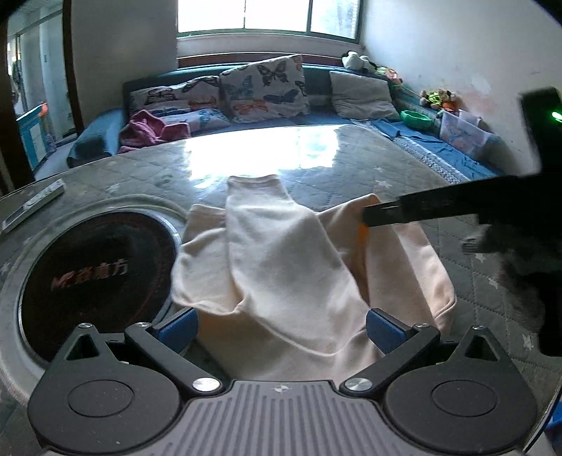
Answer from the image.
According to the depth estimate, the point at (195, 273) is 256 mm from the camera.
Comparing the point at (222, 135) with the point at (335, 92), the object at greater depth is the point at (335, 92).
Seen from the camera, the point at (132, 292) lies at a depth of 234 mm.
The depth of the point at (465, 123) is 1434 mm.
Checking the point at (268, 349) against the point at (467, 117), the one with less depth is the point at (268, 349).
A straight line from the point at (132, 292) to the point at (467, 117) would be 2232 mm long.
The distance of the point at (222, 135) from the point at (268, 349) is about 484 mm.
